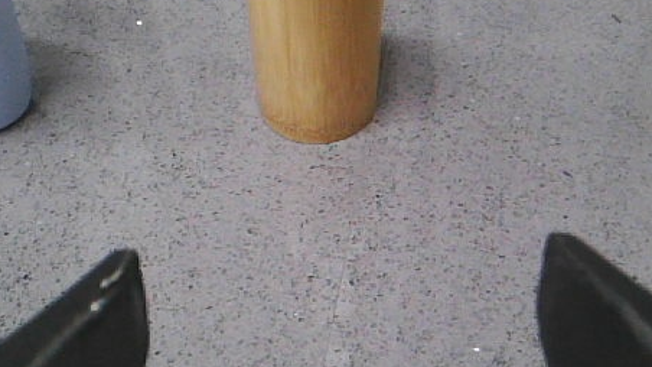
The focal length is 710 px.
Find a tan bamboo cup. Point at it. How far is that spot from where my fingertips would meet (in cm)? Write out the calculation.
Where the fingertips would meet: pixel (355, 295), depth ≈ 11.7 cm
Tan bamboo cup: pixel (315, 16), depth ≈ 37.5 cm
Forward = object depth - fingertip depth = 37.5 - 11.7 = 25.8 cm
Right of the fingertips ≈ -1.5 cm
Down from the fingertips ≈ -7.6 cm
Total distance = √(forward² + right² + down²) = √(25.8² + (-1.5)² + (-7.6)²) = 26.9 cm
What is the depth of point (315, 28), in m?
0.380
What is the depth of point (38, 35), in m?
0.528
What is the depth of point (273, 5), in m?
0.377
